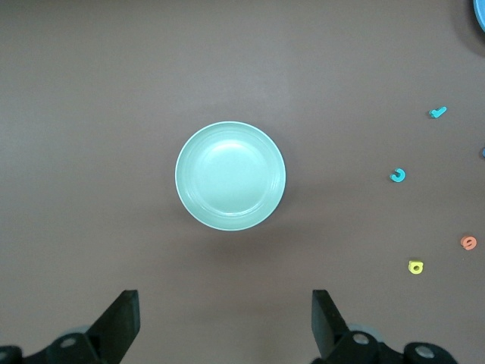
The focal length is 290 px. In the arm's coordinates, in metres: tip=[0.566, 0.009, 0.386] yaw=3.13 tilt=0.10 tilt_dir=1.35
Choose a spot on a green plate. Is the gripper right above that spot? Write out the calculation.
Green plate: pixel (230, 176)
Going straight down, the gripper lands at: (243, 180)
Offset right in the image ≈ -0.023 m
Offset up in the image ≈ 0.008 m
Image right, in the arm's axes = (cos(yaw), sin(yaw)) = (cos(3.13), sin(3.13)) = (-1.000, 0.012)
Image up, in the arm's axes = (-sin(yaw), cos(yaw)) = (-0.012, -1.000)
Move = offset right × image right + offset up × image up = -0.023 × (-1.000, 0.012) + 0.008 × (-0.012, -1.000) = (0.023, -0.008) m
New position = tip + move = (0.566, 0.009) + (0.023, -0.008) = (0.589, 0.001) m
Distance to move = √(0.023² + (-0.008)²) = 0.024 m
Lined up (within 0.02 m)? 0.024 ≥ 0.02, so no
